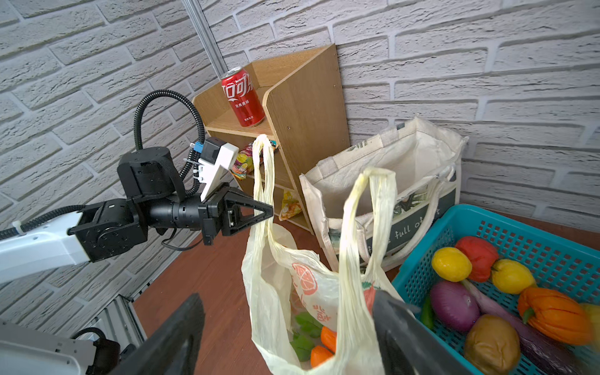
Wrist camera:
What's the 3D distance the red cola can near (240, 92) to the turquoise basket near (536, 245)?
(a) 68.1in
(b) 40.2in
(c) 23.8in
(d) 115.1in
(c) 23.8in
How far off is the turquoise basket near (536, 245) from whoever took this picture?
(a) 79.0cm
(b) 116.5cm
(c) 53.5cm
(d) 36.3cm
(d) 36.3cm
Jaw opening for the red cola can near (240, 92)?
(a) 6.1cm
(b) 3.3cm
(a) 6.1cm
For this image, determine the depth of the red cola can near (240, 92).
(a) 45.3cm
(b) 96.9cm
(a) 45.3cm
